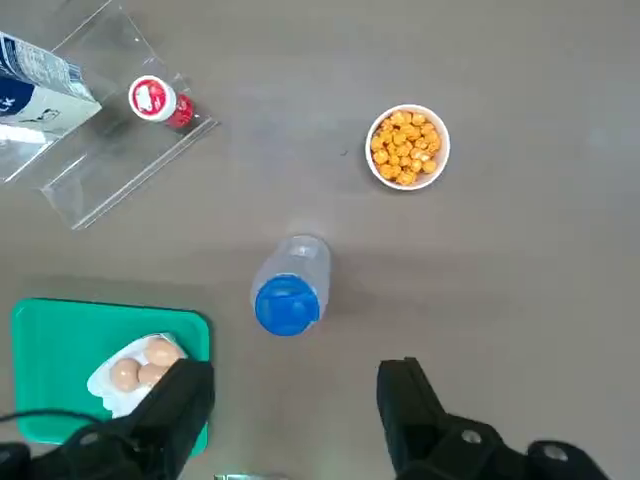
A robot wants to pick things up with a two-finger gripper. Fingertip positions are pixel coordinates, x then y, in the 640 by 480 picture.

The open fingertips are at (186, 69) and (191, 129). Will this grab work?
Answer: No

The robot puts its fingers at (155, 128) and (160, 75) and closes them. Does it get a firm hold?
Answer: Yes

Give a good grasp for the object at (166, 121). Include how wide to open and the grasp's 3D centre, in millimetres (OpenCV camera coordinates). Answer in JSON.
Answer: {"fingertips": [[152, 129], [170, 76]], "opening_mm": 75, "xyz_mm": [-219, -191, 520]}

